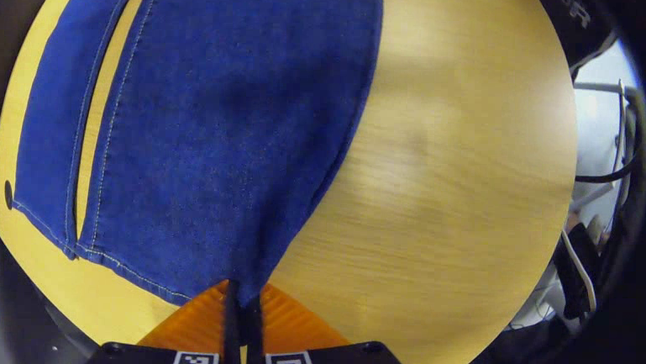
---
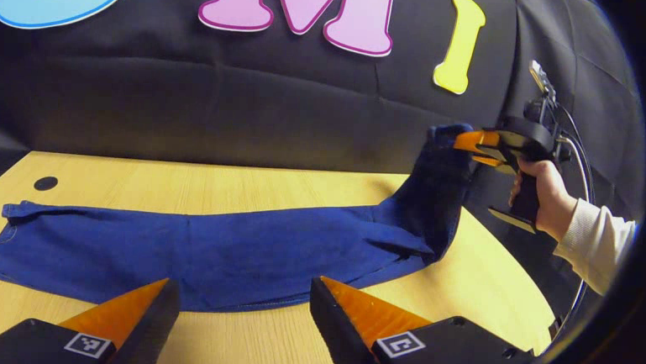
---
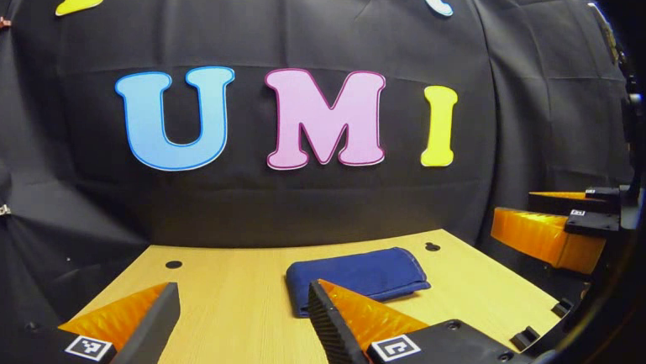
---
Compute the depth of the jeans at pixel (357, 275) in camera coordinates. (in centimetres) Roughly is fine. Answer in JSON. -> {"answer_cm": 62}
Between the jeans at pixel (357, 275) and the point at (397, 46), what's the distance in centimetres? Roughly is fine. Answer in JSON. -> {"answer_cm": 74}
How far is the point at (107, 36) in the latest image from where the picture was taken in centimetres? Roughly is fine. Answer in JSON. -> {"answer_cm": 44}
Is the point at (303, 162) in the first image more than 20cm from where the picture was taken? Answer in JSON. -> {"answer": false}
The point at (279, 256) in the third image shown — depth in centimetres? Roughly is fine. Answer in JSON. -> {"answer_cm": 79}
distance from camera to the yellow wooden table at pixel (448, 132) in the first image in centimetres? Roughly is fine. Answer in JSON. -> {"answer_cm": 12}
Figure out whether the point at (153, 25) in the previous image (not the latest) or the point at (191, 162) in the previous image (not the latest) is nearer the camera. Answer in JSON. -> {"answer": "point at (153, 25) in the previous image (not the latest)"}
